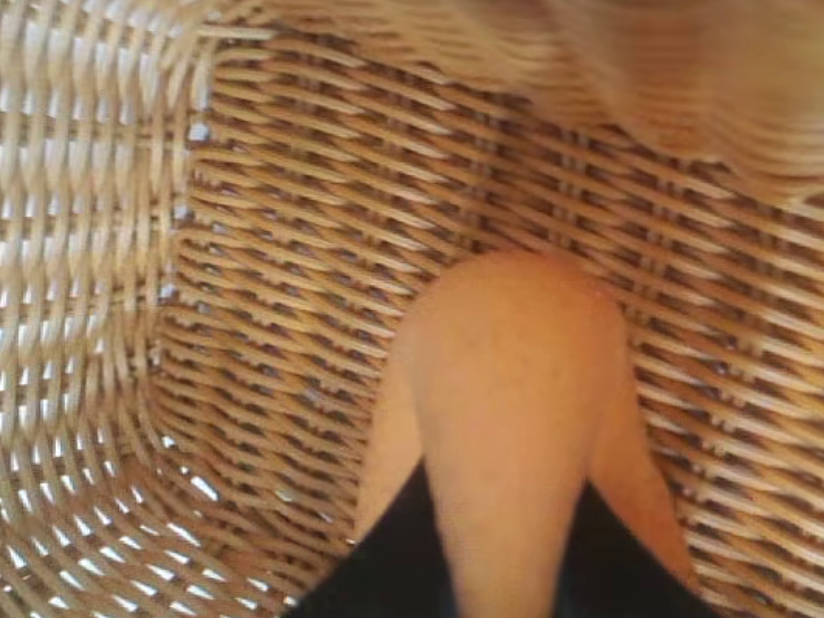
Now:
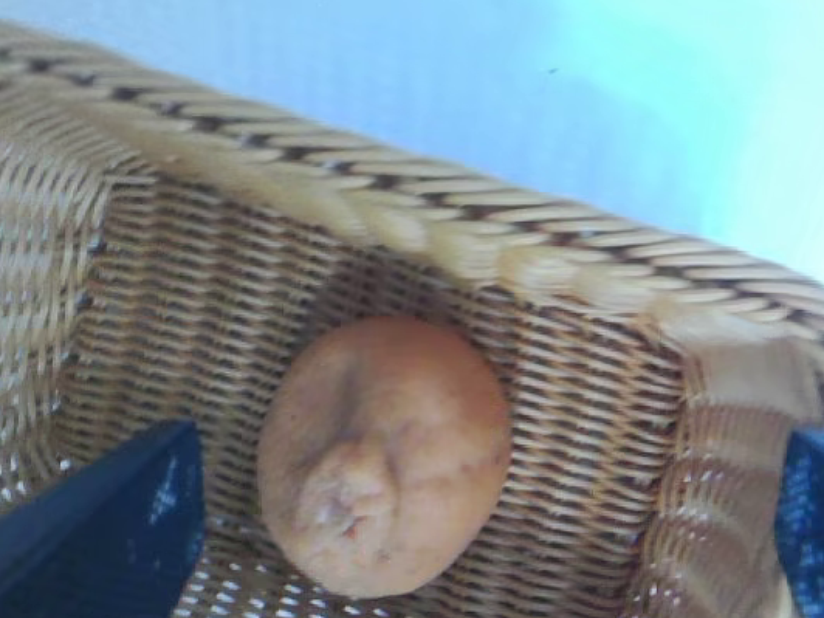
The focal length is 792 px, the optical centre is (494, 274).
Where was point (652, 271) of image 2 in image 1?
out of view
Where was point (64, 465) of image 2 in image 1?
[167, 441]
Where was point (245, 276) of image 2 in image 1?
[397, 179]
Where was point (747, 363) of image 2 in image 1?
out of view
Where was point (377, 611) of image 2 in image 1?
out of view
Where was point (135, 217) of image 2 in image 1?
[246, 91]
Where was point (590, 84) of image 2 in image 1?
out of view
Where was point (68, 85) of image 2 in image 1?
out of view
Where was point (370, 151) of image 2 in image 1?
out of view
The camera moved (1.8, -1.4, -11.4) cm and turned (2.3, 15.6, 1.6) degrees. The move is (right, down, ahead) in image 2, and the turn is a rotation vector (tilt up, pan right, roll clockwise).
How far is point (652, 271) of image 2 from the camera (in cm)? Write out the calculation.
In image 1: out of view, so can't triangulate
Depth ~ 19.2 cm
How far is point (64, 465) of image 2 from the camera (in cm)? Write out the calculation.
In image 1: (167, 441)
Lens distortion: small
Without the rotation = (167, 441) rotated by (-2.3, -15.6, -1.6) degrees = (-125, 521)
Disparity in x = -125 - 64 = -189 px
Pixels from centre = -125 - 494 = -619 px
Depth = (focal length * move right - pixels from centre * move ahead) / disparity = (792 * 1.8 - (-619) * (-11.4)) / (-189) = (1425.6 - 7056.6) / (-189) = -5631 / (-189) = 29.8 cm
